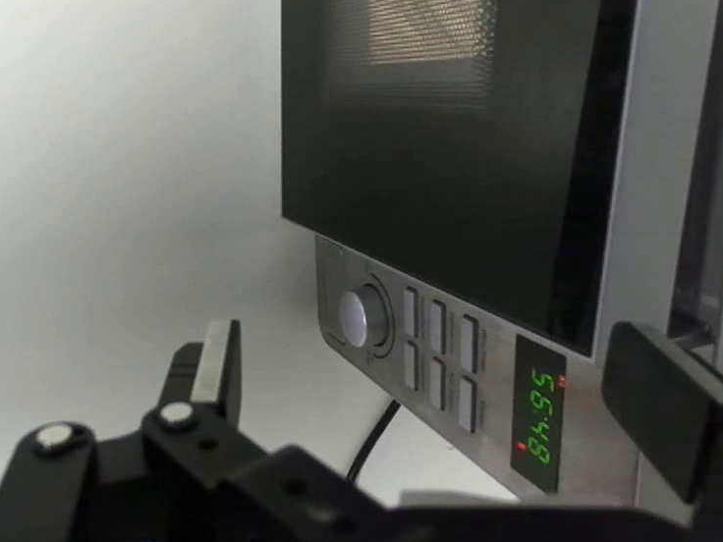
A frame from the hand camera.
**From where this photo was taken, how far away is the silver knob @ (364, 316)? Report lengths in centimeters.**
33.8

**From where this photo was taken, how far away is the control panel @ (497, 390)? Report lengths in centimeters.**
27.2

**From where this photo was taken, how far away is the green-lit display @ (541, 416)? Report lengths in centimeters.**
25.3

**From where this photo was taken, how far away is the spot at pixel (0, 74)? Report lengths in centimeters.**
32.1

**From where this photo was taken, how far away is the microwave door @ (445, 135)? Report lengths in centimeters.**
25.4

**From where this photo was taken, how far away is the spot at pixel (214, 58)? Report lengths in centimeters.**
36.9

